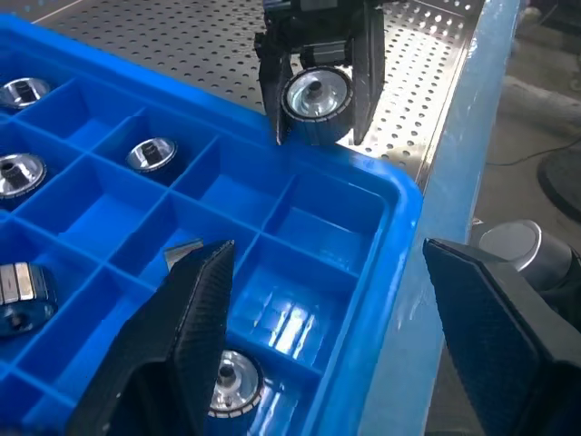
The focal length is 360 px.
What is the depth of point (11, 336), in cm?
17.0
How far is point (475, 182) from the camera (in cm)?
28.5
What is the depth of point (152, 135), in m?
0.246
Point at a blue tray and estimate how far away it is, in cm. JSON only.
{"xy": [321, 218], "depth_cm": 23.4}
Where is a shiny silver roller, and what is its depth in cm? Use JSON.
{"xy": [27, 290], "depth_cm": 16.5}
